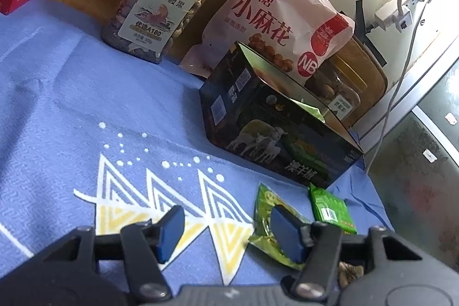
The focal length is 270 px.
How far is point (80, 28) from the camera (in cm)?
25.4
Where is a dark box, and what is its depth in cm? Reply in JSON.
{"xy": [278, 125], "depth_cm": 27.0}
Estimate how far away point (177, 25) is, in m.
0.30
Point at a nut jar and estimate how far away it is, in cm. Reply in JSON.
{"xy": [161, 11], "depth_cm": 27.6}
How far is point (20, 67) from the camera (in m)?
0.15
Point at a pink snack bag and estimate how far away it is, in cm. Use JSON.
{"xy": [282, 18], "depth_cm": 35.1}
